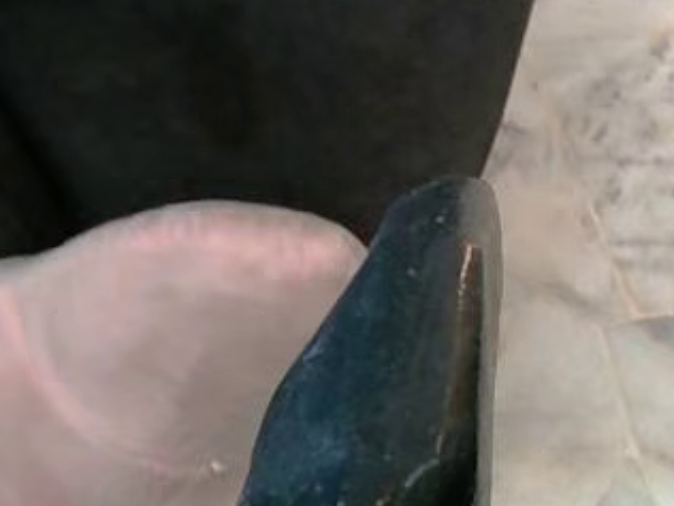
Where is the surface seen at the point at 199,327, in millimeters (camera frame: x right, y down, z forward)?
(-50, 27, 330)

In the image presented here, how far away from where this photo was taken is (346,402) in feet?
0.202

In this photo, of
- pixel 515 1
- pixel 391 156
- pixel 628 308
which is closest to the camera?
pixel 515 1

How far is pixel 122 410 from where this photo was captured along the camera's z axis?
34.0cm

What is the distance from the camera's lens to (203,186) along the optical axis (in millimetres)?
399

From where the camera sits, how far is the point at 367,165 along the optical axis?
391mm

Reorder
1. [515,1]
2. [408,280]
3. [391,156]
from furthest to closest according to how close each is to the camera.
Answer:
[391,156], [515,1], [408,280]

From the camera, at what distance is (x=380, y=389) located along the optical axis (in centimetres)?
6.2

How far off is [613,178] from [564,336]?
6.62 inches

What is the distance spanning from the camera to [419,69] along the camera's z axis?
0.338 m

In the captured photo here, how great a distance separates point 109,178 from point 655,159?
1.741ft

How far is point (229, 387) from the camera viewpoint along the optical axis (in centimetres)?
34.1

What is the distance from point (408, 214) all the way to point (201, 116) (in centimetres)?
29.1

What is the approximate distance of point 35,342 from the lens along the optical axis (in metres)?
0.340

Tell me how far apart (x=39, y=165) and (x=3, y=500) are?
13.6 cm

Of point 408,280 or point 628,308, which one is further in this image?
point 628,308

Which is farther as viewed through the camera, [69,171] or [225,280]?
[69,171]

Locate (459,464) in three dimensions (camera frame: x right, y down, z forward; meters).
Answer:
(0.008, 0.014, 0.058)

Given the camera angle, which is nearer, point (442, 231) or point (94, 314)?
point (442, 231)

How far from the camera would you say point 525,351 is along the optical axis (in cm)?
66.1

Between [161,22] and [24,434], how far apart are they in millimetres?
160

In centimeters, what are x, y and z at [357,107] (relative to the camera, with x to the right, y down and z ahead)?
(0.9, -6.1, 35.5)

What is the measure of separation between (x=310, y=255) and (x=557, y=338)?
385 mm
